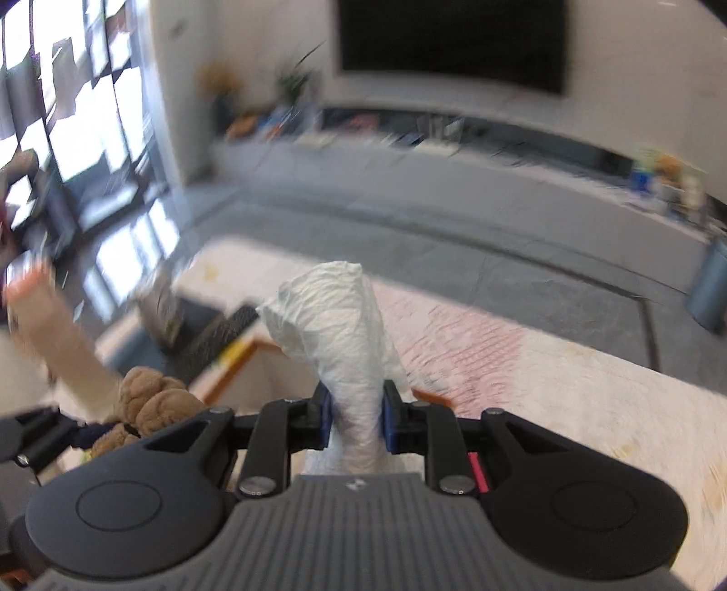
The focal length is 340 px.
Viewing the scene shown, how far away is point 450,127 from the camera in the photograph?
153.0 centimetres

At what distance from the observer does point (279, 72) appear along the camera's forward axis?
5.864 ft

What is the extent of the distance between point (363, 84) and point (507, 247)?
1200 millimetres

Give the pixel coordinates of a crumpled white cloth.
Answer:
(336, 328)

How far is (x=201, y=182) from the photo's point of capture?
2.295 meters

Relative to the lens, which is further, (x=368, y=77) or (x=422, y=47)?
(x=368, y=77)

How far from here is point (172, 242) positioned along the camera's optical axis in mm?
1622

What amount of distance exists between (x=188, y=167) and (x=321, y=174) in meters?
1.159

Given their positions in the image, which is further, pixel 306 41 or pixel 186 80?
pixel 186 80

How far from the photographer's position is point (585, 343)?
3.188 ft

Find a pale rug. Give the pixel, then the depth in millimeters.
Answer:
(568, 378), 414 millimeters

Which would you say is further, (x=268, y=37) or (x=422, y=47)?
(x=268, y=37)

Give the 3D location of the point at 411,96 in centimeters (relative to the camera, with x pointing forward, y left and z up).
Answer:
(155.8, -28.1, 111.6)

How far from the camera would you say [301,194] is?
1935mm

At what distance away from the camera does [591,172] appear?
1.328 m

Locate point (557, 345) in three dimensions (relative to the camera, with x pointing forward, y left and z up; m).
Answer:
(0.459, -0.308, -0.063)

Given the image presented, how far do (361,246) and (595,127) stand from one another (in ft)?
4.282

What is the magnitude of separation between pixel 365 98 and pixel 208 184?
1303 mm

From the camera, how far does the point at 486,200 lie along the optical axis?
1.487 meters
